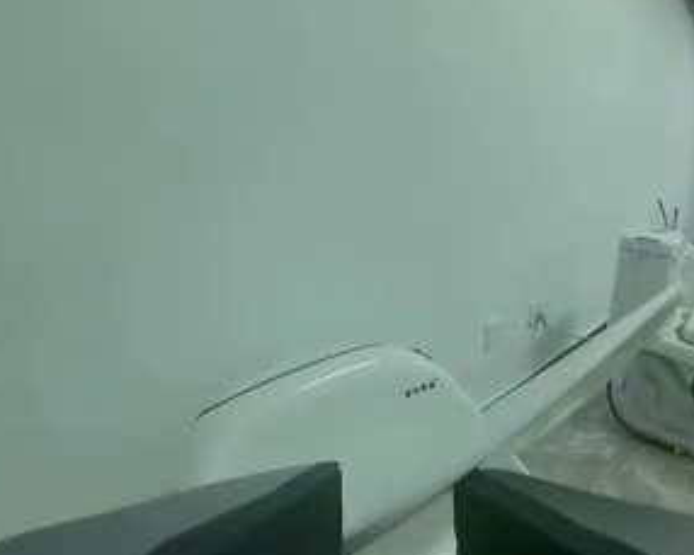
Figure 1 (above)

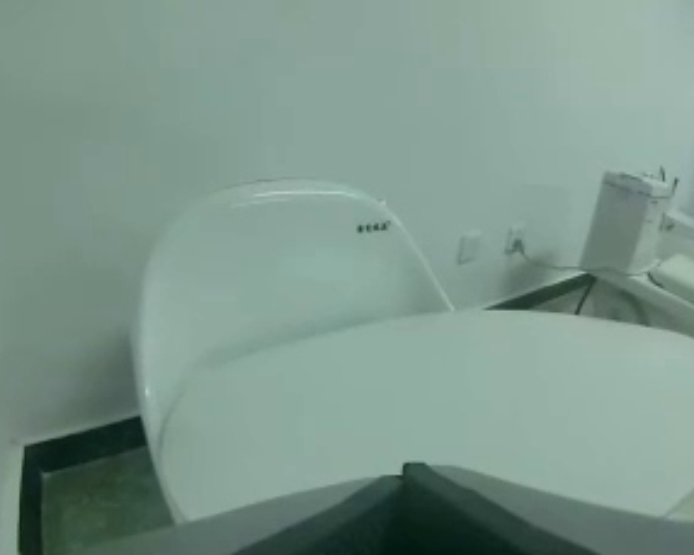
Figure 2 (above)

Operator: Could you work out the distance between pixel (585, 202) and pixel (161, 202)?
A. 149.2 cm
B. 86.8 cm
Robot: A.
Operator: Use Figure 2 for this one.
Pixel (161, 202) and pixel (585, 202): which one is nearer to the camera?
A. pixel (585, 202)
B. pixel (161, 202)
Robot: B.
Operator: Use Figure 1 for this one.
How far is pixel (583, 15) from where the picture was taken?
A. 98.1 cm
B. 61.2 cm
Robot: A.
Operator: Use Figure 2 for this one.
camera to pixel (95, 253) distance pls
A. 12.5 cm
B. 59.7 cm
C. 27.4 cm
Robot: B.
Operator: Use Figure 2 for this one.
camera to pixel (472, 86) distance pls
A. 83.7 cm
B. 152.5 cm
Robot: A.
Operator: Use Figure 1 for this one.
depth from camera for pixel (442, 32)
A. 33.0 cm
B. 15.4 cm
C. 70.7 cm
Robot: C.
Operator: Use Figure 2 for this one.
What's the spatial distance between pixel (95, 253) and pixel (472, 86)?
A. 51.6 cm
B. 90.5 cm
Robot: B.
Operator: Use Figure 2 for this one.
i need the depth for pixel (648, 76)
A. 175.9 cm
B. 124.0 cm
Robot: B.
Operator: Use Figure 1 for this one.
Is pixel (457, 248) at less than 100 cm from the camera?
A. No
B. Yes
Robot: B.
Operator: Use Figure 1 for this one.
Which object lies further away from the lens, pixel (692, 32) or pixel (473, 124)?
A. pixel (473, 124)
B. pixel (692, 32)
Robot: B.
